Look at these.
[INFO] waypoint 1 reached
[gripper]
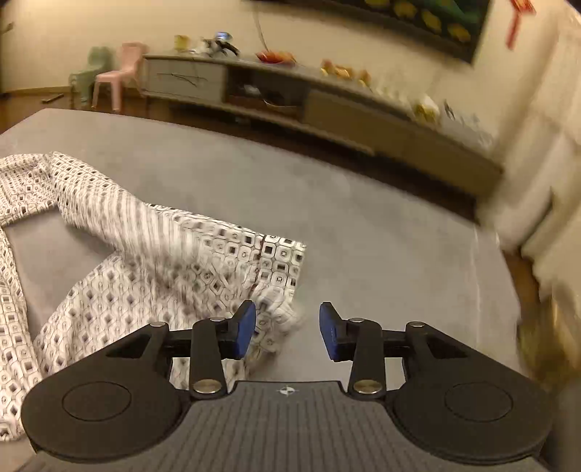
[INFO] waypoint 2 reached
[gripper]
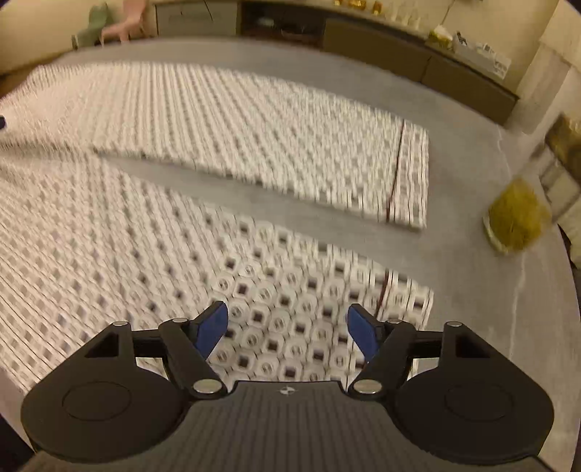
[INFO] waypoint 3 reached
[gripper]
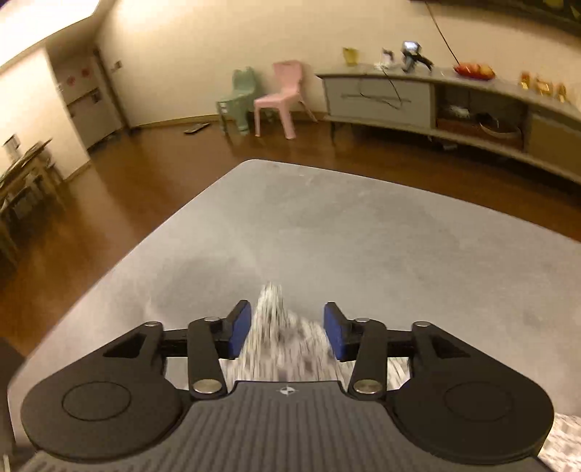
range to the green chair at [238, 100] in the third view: 183.9 cm
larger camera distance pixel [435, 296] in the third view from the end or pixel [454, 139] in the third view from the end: pixel [454, 139] in the third view from the end
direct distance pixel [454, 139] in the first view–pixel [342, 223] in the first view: 120.1 cm
